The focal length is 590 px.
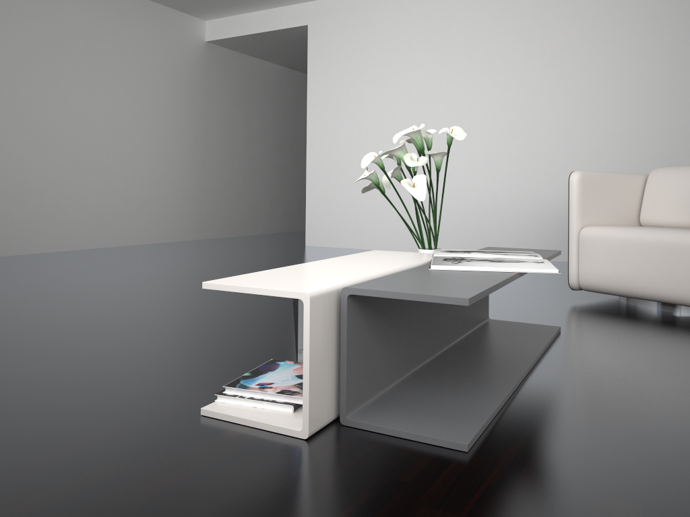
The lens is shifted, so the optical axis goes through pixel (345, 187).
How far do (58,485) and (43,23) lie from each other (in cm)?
492

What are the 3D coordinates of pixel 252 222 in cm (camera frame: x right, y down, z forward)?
(-117, 45, 752)

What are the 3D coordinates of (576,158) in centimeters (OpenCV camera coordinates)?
(186, -23, 476)

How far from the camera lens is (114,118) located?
5707 millimetres

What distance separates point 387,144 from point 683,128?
2.43 meters

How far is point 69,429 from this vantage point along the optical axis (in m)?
1.31

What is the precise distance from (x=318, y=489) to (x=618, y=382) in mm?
1033

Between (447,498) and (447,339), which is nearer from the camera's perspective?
(447,498)

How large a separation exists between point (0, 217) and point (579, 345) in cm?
449

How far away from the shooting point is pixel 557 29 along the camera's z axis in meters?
4.84

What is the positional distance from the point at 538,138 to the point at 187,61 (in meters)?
3.84

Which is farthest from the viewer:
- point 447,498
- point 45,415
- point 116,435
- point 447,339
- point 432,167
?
point 432,167

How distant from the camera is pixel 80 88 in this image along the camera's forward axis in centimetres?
539

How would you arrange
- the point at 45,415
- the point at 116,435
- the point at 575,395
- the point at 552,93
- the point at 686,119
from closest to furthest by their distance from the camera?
the point at 116,435
the point at 45,415
the point at 575,395
the point at 686,119
the point at 552,93

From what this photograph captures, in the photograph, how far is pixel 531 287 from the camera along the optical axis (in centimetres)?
343

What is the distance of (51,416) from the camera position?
1389mm

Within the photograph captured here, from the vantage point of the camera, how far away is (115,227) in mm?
5726

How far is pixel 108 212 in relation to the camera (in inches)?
223

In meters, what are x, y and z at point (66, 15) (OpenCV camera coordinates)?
(-2.47, -1.52, 5.27)

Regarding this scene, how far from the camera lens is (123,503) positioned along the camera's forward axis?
100 cm

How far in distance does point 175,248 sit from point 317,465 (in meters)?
4.77

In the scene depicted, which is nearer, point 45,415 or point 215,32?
point 45,415

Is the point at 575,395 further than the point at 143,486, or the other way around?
the point at 575,395
